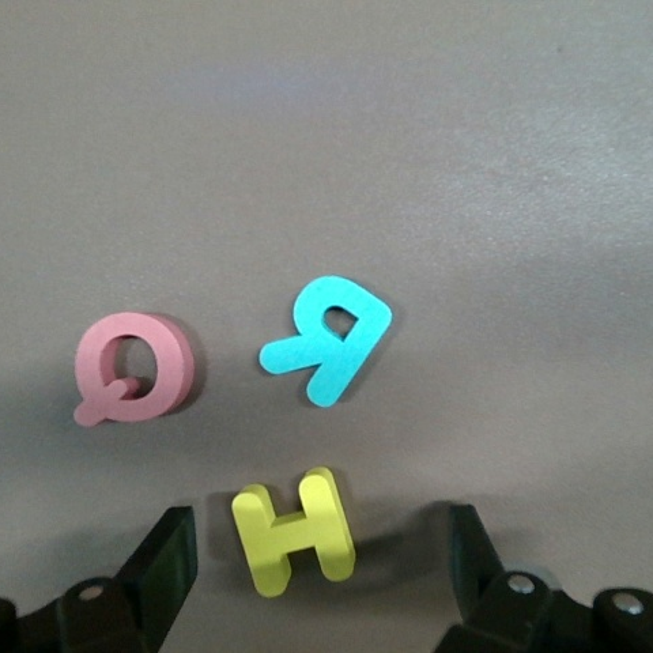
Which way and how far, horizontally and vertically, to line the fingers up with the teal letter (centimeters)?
0.3cm right; 5.9cm up

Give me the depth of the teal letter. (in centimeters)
14.6cm

